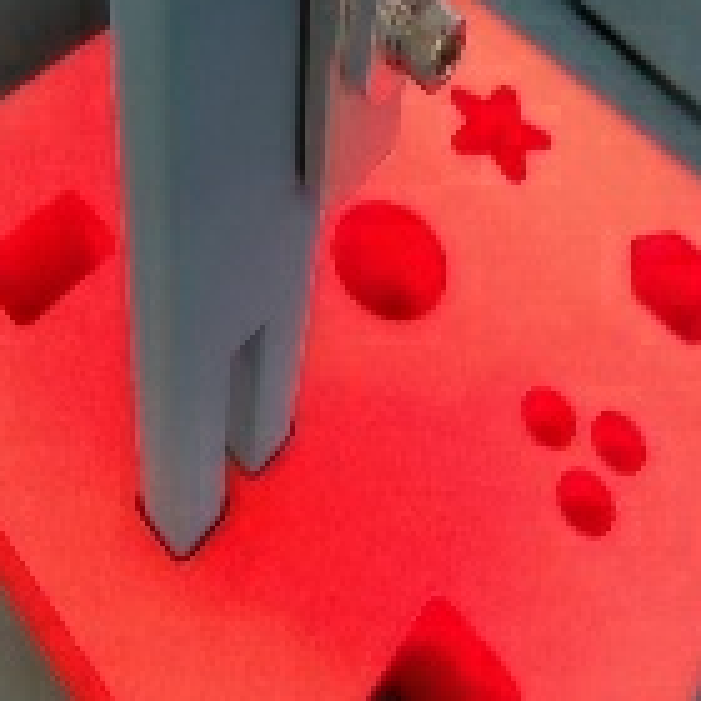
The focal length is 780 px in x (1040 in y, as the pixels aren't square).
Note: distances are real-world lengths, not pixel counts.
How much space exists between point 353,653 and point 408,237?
108 mm

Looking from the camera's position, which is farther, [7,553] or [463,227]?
[463,227]

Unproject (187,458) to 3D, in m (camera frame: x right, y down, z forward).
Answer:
(-0.034, 0.017, 0.164)

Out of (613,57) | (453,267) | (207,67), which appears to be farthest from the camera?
(613,57)

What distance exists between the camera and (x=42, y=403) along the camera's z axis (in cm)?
19.4

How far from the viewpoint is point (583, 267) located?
25.5 cm

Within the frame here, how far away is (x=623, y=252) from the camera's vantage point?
26.1 centimetres

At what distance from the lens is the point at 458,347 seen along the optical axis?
23.0 centimetres

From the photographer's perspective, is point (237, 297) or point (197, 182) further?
point (237, 297)

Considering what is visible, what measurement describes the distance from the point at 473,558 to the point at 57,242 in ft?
0.455

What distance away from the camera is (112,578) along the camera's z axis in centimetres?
17.9

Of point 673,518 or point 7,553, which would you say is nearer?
point 7,553

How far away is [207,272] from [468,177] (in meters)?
0.145

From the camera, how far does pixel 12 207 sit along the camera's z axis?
21.9 centimetres

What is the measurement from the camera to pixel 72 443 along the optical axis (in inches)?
7.54

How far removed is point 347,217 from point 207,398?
99 mm

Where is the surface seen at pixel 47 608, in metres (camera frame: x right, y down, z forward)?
(-0.071, 0.046, 0.181)

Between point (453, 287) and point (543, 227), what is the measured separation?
4.0 cm

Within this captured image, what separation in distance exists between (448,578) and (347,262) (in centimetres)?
8.9

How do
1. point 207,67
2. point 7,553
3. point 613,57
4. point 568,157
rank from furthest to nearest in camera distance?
point 613,57
point 568,157
point 7,553
point 207,67

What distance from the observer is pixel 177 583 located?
0.598ft

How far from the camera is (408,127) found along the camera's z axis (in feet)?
0.879

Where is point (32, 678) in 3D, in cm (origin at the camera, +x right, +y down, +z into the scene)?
(-8.8, 6.8, 21.3)
